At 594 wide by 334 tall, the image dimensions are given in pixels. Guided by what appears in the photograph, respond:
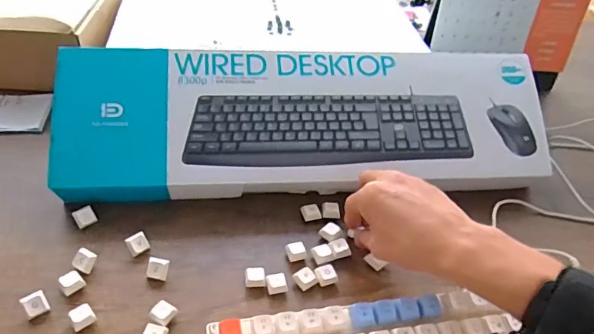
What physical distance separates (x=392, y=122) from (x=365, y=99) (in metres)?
0.040

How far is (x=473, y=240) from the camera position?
337 millimetres

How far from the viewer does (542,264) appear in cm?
31.4

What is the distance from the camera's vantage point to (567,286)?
0.948 feet

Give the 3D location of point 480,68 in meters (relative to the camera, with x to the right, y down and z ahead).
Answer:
(0.218, -0.116, 0.556)

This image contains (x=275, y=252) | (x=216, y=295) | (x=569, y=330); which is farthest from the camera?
(x=275, y=252)

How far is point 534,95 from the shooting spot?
0.548m

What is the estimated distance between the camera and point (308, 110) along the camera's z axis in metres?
0.500

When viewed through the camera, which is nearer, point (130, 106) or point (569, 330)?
point (569, 330)

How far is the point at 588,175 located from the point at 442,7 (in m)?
0.291

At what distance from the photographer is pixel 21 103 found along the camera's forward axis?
595 millimetres

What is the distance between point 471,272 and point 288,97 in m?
0.267

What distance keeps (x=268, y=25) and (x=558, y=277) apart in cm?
54.3

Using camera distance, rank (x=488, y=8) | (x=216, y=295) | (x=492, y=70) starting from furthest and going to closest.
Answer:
(x=488, y=8) > (x=492, y=70) > (x=216, y=295)

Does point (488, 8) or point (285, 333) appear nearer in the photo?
point (285, 333)

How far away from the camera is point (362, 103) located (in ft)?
1.687

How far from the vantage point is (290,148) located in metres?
0.491

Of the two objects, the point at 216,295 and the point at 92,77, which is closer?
the point at 216,295

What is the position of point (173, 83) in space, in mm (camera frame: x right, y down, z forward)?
(-130, -88, 489)

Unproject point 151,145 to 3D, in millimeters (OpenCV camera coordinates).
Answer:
(-146, -21, 467)

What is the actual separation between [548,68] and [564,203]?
0.908 feet

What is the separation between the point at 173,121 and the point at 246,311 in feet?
0.670

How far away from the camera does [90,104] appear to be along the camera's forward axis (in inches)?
18.47
